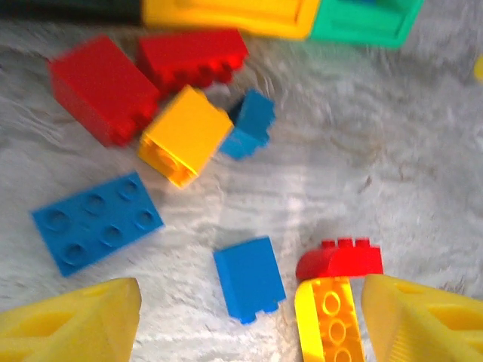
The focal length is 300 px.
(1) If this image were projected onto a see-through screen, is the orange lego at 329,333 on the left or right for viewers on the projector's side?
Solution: Right.
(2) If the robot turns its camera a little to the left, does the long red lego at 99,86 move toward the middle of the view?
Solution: Yes.
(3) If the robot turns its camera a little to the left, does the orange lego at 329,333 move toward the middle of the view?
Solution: No.
